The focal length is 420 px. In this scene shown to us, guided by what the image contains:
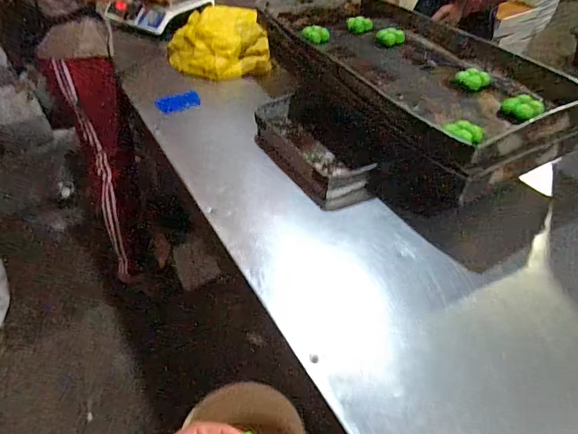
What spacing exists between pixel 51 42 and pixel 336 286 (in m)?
1.227

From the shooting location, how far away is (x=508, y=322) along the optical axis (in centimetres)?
71.2

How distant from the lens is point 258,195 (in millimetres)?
956

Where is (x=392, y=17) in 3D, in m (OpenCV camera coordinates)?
(0.343, -0.657, 1.389)

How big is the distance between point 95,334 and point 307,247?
4.280 feet

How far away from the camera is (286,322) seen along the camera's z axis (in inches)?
28.33

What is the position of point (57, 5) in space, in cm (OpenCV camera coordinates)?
(-72.0, -65.7, 130.7)

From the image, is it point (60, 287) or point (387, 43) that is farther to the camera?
point (60, 287)

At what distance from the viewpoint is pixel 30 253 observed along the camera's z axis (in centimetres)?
187.2

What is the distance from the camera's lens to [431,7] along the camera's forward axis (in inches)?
63.63

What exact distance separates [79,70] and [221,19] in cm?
50.9

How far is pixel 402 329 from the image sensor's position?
712mm

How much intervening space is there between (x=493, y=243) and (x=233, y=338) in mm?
1033

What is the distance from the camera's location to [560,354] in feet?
2.207

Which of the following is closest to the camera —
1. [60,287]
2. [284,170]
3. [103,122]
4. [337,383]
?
[337,383]

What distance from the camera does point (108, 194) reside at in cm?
159.6

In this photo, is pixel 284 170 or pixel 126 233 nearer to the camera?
pixel 284 170

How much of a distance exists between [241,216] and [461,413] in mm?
541

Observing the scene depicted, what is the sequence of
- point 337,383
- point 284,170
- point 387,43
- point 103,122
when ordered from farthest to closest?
1. point 103,122
2. point 387,43
3. point 284,170
4. point 337,383

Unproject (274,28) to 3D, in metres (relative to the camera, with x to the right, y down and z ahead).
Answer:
(-0.044, -0.587, 1.310)

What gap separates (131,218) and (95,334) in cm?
53.6

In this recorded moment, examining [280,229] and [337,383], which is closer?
[337,383]

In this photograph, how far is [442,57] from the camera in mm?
1155
